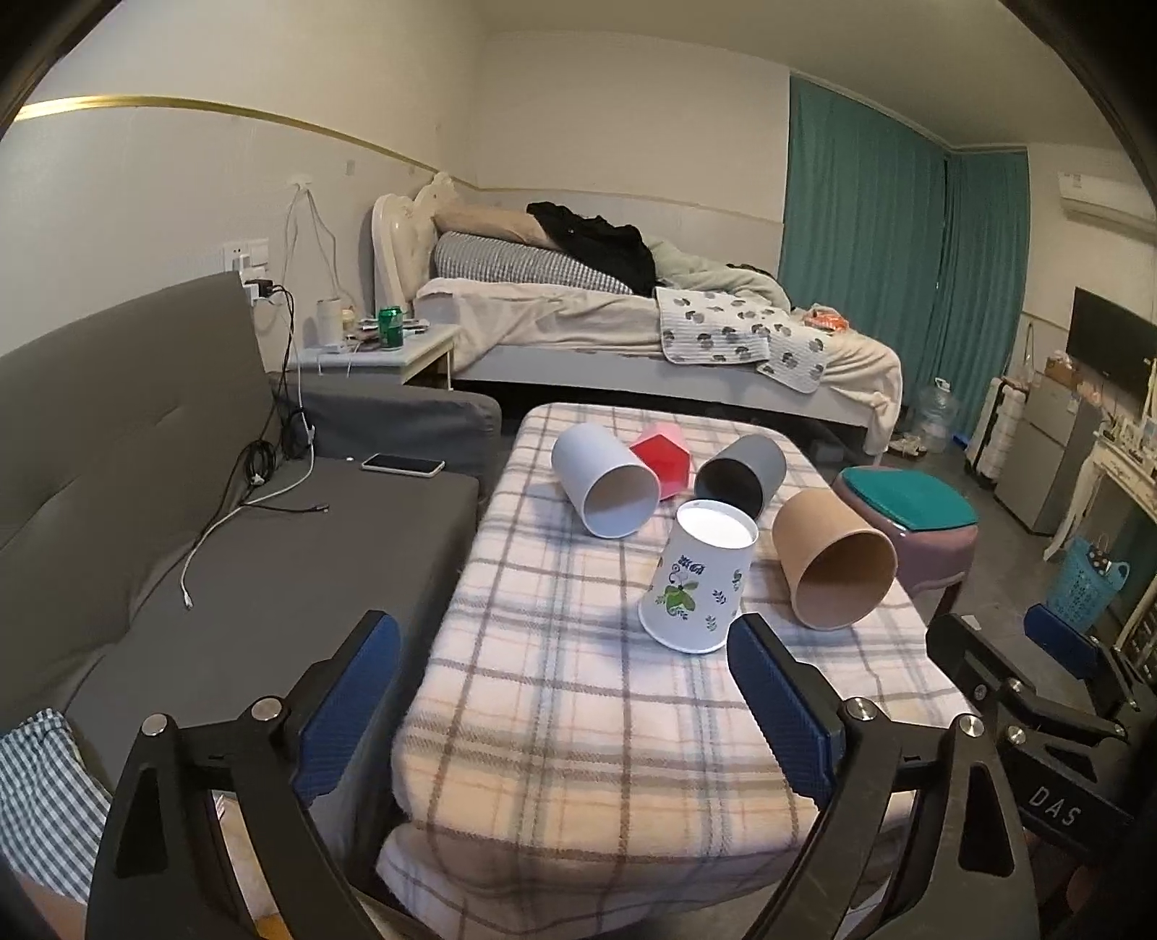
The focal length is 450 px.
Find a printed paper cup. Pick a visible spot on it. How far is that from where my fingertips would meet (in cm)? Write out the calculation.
Where the fingertips would meet: at (561, 611), depth ≈ 13.1 cm
Printed paper cup: at (698, 586), depth ≈ 25.3 cm
Ahead = object depth − fingertip depth = 25.3 − 13.1 = 12.2 cm
Right of the fingertips ≈ 8.2 cm
Down from the fingertips ≈ 2.0 cm
Straight-line distance = √(ahead² + right² + down²) = √(12.2² + 8.2² + 2.0²) = 14.8 cm
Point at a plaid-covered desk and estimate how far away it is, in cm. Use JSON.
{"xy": [579, 695], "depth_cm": 24.1}
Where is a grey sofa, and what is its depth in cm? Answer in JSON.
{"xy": [301, 578], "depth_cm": 57.0}
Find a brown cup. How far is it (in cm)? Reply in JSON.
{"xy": [832, 568], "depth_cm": 33.1}
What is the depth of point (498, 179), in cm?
236.9
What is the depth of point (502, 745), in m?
0.209
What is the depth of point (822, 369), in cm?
142.4
